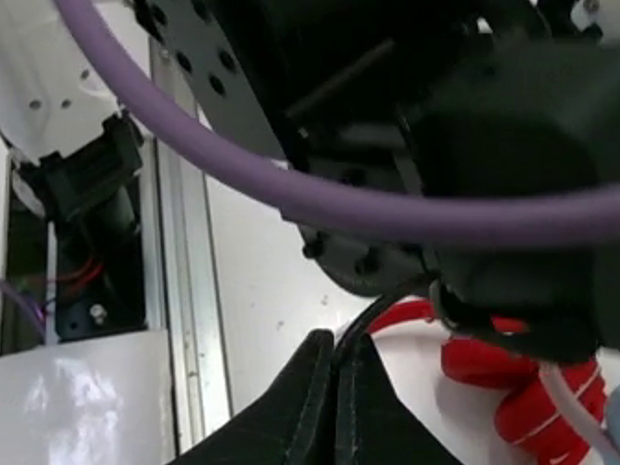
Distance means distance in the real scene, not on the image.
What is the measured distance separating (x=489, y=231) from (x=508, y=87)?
4.2 cm

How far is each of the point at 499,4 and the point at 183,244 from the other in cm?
46.2

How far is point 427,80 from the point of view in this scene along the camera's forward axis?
178 mm

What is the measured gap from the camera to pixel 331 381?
11.1 centimetres

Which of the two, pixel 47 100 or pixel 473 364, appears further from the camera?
pixel 473 364

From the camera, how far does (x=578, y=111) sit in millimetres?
138

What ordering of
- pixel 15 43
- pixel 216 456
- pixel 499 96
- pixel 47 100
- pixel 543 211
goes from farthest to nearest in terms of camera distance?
pixel 47 100 > pixel 15 43 > pixel 499 96 > pixel 543 211 > pixel 216 456

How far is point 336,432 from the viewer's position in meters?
0.09

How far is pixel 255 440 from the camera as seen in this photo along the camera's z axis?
0.287 ft

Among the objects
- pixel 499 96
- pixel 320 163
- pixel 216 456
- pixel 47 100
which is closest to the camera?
pixel 216 456

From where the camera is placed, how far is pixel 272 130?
0.602ft

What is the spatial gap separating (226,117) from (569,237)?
4.06 inches

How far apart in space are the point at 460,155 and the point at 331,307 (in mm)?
430

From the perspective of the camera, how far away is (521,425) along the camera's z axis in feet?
1.53

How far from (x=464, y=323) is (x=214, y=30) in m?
0.10

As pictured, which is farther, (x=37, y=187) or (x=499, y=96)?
(x=37, y=187)

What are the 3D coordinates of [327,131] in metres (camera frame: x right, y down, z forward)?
(0.005, -0.025, 0.184)

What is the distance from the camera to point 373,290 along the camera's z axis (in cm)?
22.6

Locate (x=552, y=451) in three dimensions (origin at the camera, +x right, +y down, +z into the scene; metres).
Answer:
(0.161, 0.146, 0.466)

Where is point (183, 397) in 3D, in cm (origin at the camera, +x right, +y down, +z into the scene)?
(-9.4, 12.4, 54.8)

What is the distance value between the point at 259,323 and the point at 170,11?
0.41 metres

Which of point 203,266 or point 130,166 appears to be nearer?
point 130,166

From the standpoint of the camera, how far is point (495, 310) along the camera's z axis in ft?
0.58
